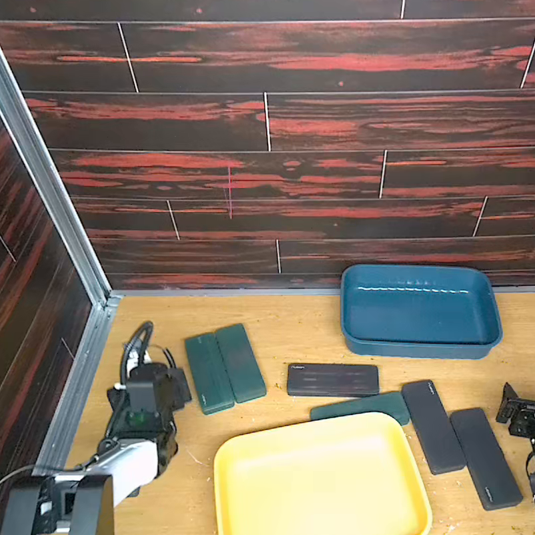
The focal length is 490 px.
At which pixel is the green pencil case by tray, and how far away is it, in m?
(393, 402), 1.029 m
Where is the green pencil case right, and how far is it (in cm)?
(246, 383), 104.9 cm
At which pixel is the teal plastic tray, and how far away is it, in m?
(430, 313), 1.166 m
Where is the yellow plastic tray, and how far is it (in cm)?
(314, 493), 88.7 cm
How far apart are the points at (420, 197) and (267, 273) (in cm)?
41.1
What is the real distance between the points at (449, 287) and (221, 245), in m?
0.57
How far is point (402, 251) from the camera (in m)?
1.14
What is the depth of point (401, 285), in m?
1.22
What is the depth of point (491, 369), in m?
1.09
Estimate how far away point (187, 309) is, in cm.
120.3
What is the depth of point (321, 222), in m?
1.10
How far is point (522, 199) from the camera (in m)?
1.04
